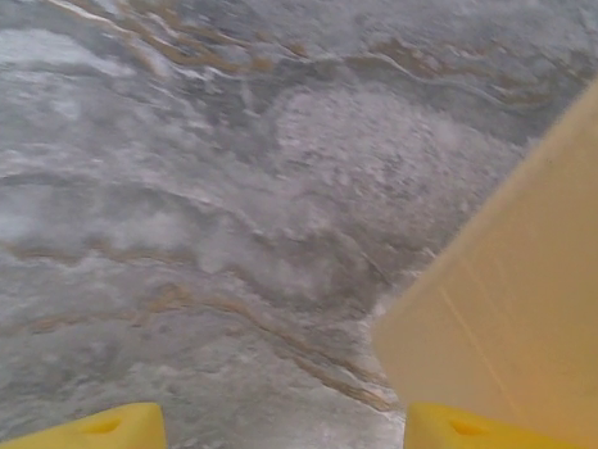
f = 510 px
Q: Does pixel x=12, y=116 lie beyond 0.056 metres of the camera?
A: Yes
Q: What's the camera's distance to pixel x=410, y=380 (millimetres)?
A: 132 millimetres.
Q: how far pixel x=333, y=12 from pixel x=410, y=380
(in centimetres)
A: Around 12 centimetres.
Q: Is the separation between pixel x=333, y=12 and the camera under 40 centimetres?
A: Yes
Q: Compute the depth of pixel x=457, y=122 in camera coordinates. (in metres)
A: About 0.19 metres from the camera.
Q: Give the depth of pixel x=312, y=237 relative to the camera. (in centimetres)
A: The camera is 15 centimetres from pixel x=312, y=237.
